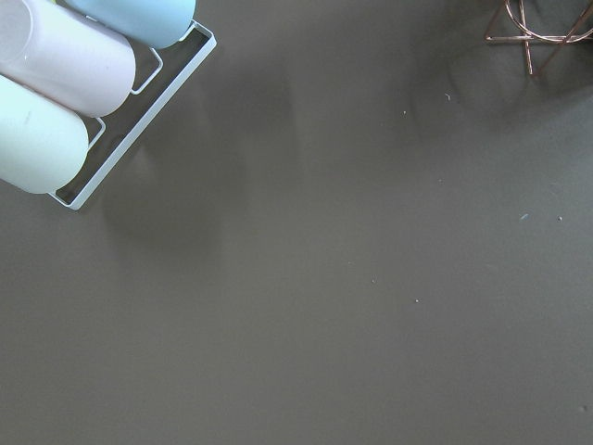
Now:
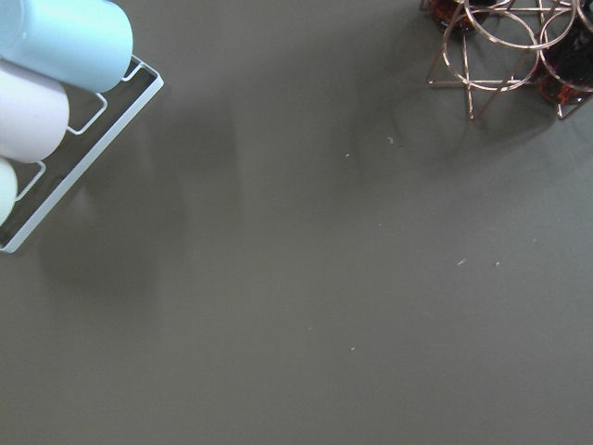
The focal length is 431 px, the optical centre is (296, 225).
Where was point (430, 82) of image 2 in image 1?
[487, 38]
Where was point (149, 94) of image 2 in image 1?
[203, 54]
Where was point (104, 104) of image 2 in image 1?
[159, 64]
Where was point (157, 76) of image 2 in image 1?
[211, 36]
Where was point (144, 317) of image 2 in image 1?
[205, 272]
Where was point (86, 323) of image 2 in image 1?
[150, 278]
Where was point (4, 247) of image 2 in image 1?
[69, 204]
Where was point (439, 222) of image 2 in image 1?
[499, 178]
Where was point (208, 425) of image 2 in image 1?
[272, 376]
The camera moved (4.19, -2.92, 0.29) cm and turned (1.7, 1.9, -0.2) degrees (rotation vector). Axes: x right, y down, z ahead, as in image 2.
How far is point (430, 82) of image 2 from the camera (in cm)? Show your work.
Match in image 1: (487, 38)
Lens distortion: small
Without the rotation = (487, 38) rotated by (-1.7, -1.9, 0.2) degrees = (469, 56)
Shift in x = 469 - 430 = 39 px
Pixels from centre = 469 - 296 = 173 px
Depth = (focal length × move right - pixels from centre × move ahead) / shift = (431 × 4.19 - 173 × 0.29) / 39 = (1805.89 - 50.17) / 39 = 1755.72 / 39 = 45.0 cm
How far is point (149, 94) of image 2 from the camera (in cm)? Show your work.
Match in image 1: (203, 54)
Lens distortion: small
Without the rotation = (203, 54) rotated by (-1.7, -1.9, 0.2) degrees = (190, 67)
Shift in x = 190 - 149 = 41 px
Pixels from centre = 190 - 296 = -106 px
Depth = (focal length × move right - pixels from centre × move ahead) / shift = (431 × 4.19 - (-106) × 0.29) / 41 = (1805.89 - (-30.74)) / 41 = 1836.63 / 41 = 44.8 cm
